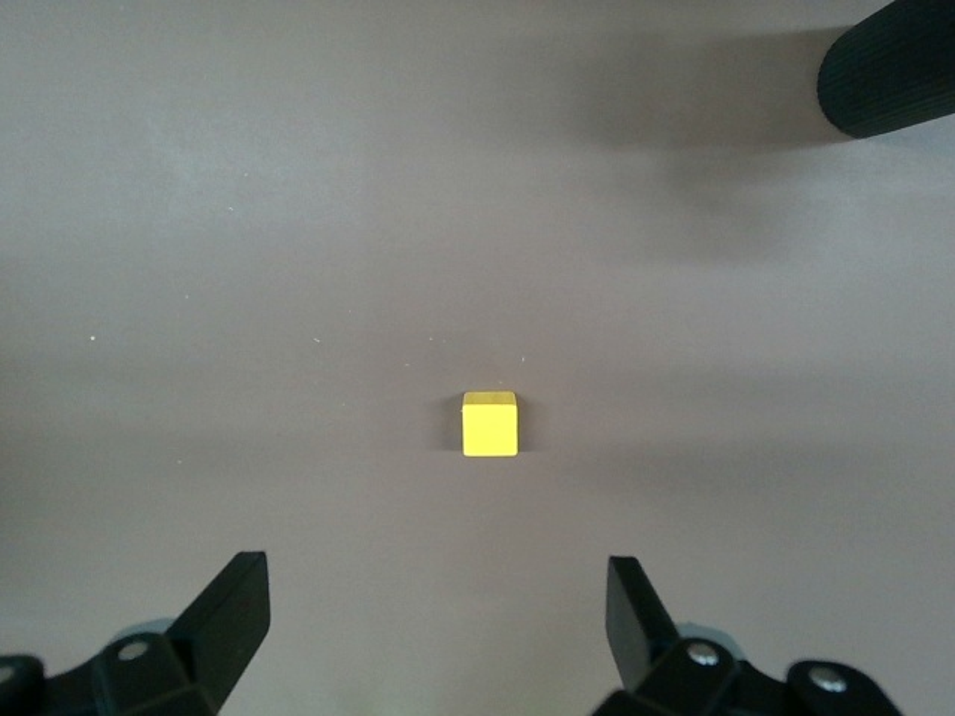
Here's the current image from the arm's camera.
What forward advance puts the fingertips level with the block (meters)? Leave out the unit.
0.354

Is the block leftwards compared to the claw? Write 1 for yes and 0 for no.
0

